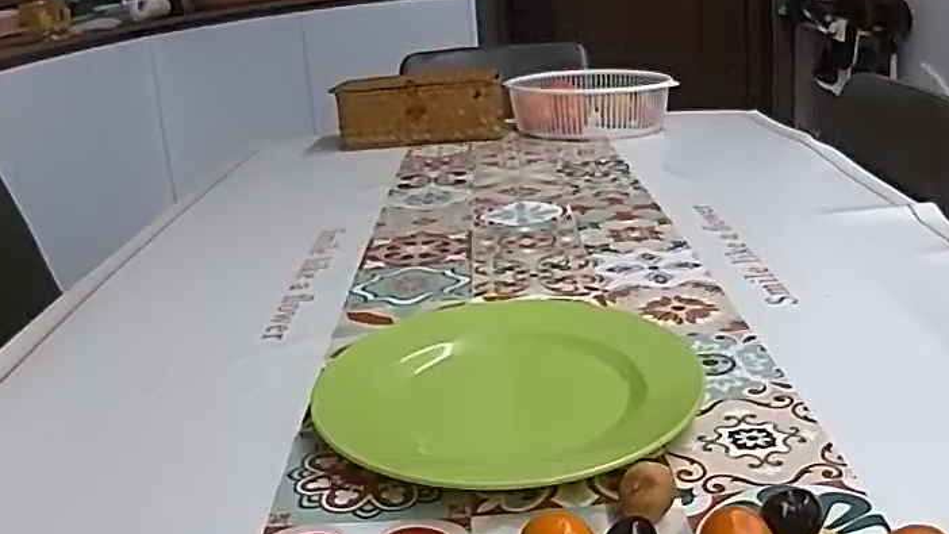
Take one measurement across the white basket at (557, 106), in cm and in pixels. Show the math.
Physical size ~ 23.5 cm
Edges: (511, 108), (666, 100)
Size in the image = sqrt((666 - 511)**2 + (108 - 100)**2) = 155 px
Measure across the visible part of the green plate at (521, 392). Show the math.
Physical size ~ 21.4 cm
Edges: (312, 405), (702, 385)
Size in the image = sqrt((702 - 312)**2 + (405 - 385)**2) = 391 px
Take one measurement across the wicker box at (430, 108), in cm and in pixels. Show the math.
Physical size ~ 25.2 cm
Edges: (338, 115), (504, 103)
Size in the image = sqrt((504 - 338)**2 + (115 - 103)**2) = 166 px
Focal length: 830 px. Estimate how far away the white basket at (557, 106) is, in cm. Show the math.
Depth = focal length * physical size / size in the image = 830 * 23.5 / 155 = 125.8 cm
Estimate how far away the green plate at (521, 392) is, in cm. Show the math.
Depth = focal length * physical size / size in the image = 830 * 21.4 / 391 = 45.4 cm
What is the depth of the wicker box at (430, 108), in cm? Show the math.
Depth = focal length * physical size / size in the image = 830 * 25.2 / 166 = 126.0 cm
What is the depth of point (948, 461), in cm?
38.3
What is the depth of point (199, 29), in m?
2.04
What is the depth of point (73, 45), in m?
1.62
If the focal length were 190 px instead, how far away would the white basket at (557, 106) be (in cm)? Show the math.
Depth = focal length * physical size / size in the image = 190 * 23.5 / 155 = 28.8 cm
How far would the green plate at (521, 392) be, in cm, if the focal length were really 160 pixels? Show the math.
Depth = focal length * physical size / size in the image = 160 * 21.4 / 391 = 8.8 cm
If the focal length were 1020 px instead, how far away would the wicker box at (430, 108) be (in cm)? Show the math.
Depth = focal length * physical size / size in the image = 1020 * 25.2 / 166 = 154.8 cm
